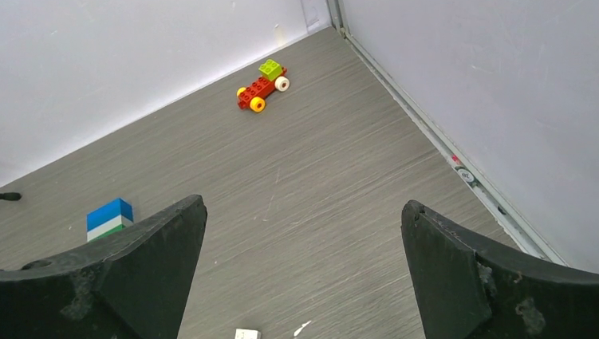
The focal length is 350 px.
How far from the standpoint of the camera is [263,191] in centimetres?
56.3

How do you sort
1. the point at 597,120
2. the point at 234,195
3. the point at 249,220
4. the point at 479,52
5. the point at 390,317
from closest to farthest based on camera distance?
the point at 597,120 → the point at 479,52 → the point at 390,317 → the point at 249,220 → the point at 234,195

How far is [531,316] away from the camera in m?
0.06

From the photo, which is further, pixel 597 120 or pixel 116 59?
pixel 116 59

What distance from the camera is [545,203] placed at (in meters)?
0.38

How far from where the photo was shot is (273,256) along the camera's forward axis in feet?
1.62

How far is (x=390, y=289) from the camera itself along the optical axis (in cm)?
42.5

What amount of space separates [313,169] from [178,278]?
1.457ft

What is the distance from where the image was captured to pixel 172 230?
115mm

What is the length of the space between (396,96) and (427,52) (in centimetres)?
13.0

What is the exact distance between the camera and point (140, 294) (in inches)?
3.74

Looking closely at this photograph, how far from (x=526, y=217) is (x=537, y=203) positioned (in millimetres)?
41

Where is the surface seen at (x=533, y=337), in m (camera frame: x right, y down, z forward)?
(0.043, 0.031, 0.062)

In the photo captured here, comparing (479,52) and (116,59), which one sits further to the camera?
(116,59)

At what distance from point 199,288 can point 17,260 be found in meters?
0.39

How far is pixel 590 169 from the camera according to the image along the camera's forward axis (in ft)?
1.00

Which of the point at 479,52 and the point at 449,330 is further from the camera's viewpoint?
the point at 479,52

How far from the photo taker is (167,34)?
685mm

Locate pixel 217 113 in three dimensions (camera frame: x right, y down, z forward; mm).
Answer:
(-167, -114, 706)

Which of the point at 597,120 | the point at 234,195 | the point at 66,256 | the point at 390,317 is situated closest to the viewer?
the point at 66,256

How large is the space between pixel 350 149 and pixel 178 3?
430 mm

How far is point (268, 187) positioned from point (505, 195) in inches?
13.58

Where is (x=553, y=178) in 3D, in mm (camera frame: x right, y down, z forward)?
(269, 9, 355)
